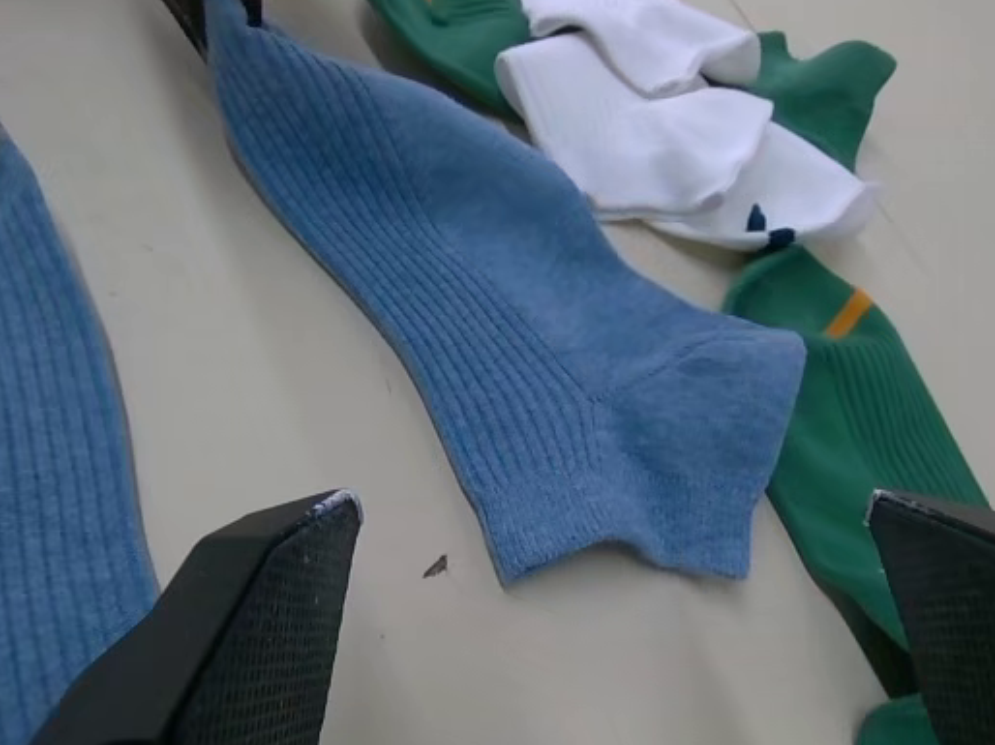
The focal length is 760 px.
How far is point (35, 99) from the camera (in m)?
0.185
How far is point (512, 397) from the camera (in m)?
0.185
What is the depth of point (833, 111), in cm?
30.1
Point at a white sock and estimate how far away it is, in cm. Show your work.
Pixel: (664, 157)
Edge pixels: (505, 94), (736, 177)
Size in the image = √((736 − 505)² + (177 − 94)²) = 245 px
Physical size ≈ 7.9 cm
Depth = focal length × physical size ÷ size in the image = 760 × 7.9 ÷ 245 = 24.5 cm
